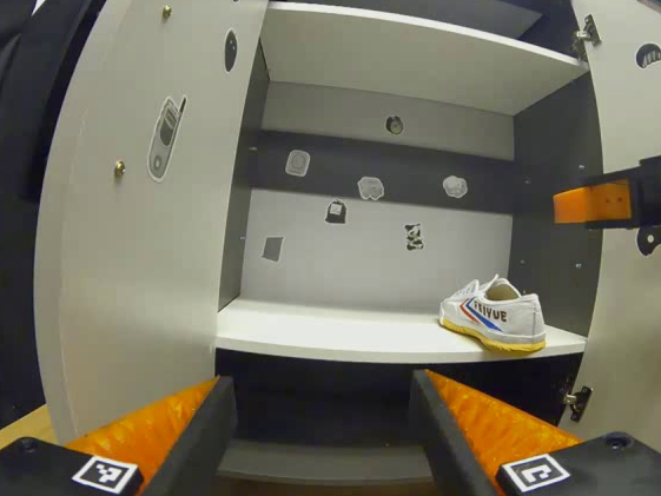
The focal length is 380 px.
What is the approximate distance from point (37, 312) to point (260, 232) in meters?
0.53

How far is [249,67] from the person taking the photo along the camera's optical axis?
1.149 feet

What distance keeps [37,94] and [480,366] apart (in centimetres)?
126.6

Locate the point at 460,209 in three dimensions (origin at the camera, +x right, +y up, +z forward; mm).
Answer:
(233, 75, 646)

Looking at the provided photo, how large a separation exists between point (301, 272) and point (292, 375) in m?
0.22

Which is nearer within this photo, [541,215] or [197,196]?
[197,196]

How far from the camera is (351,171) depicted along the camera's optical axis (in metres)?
0.63

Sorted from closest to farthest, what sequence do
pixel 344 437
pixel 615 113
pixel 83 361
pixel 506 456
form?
pixel 506 456
pixel 83 361
pixel 615 113
pixel 344 437

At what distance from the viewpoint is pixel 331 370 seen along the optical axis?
663 millimetres

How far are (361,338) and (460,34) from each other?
45.2 centimetres

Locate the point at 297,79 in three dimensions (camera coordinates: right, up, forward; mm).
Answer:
(-57, 330, 591)

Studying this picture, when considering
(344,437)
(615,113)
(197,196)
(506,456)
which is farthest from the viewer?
(344,437)

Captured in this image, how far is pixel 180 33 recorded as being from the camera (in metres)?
0.17

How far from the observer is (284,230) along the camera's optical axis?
640 millimetres

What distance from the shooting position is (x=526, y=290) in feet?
1.92

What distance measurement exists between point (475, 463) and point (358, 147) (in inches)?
23.65

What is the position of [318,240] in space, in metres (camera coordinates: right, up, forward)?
(-0.020, 0.013, 0.644)

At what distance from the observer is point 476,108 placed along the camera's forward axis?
0.62 m

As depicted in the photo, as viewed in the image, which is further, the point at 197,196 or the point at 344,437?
the point at 344,437

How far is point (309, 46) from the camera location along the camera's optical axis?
18.44 inches

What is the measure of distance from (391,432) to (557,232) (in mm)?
427

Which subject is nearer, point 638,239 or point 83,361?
point 83,361

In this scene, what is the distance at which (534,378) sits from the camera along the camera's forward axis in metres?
0.51
